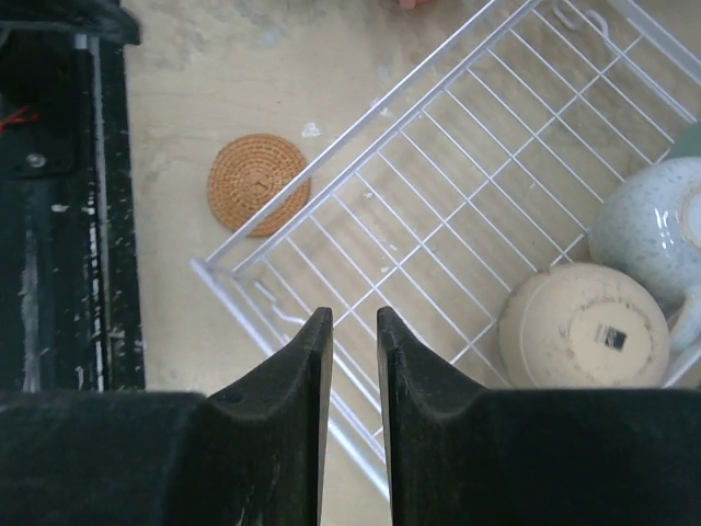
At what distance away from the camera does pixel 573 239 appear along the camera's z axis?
1.263 ft

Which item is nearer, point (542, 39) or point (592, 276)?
point (592, 276)

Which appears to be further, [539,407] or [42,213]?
[42,213]

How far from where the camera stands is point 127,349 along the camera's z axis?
1.297 feet

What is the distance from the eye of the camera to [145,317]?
1.307 ft

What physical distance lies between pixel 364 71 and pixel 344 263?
7.41 inches

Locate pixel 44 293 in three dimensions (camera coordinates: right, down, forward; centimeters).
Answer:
(-29.4, 2.3, 39.8)

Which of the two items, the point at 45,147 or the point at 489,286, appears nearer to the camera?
the point at 489,286

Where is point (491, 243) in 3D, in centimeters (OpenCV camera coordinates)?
(12.1, -2.3, 38.9)

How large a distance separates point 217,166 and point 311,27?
167 mm

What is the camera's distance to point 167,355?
393 mm

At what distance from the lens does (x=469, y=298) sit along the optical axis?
1.258ft

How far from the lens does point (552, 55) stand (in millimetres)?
407

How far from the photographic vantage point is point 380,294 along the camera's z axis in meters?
0.387

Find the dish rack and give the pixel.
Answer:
(362, 121)

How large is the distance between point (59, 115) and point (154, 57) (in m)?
0.108

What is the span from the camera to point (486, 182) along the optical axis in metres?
0.393

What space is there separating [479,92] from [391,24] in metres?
0.110
